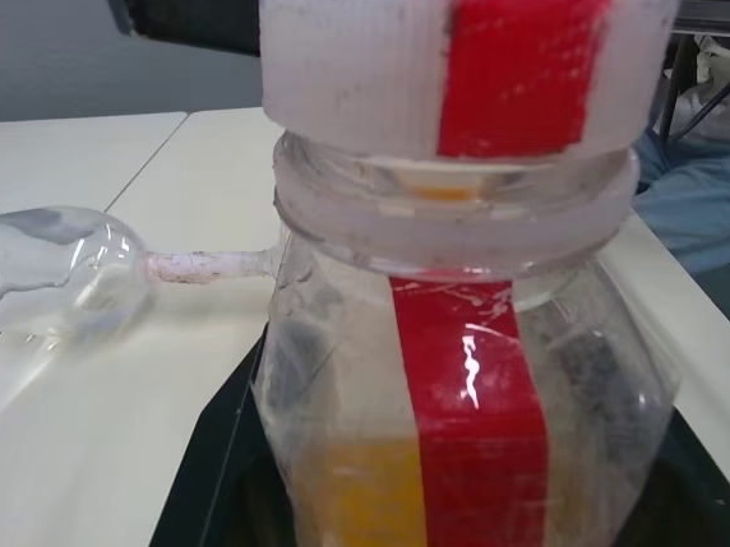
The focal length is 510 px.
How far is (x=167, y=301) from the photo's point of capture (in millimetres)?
297

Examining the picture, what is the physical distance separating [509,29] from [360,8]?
0.020 metres

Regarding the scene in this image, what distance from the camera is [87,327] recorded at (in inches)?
10.57

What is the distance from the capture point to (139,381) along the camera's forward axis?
249 millimetres

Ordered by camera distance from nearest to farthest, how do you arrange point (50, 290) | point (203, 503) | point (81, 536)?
1. point (203, 503)
2. point (81, 536)
3. point (50, 290)

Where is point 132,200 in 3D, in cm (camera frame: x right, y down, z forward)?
(-19.2, -6.0, 41.7)

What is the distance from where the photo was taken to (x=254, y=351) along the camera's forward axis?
76 mm

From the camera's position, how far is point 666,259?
0.982 ft

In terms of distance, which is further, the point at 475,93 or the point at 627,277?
the point at 627,277

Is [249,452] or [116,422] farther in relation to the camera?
[116,422]

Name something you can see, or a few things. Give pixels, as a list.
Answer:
- bottle (462,376)

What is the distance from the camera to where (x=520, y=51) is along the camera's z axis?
0.213 ft

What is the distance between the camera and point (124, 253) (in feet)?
0.830

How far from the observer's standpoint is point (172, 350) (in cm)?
26.5

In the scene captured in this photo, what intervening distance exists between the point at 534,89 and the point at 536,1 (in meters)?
0.011

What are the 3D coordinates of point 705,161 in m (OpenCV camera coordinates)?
(0.628, -0.208, 0.906)

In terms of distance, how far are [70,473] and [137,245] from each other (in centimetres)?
10.8
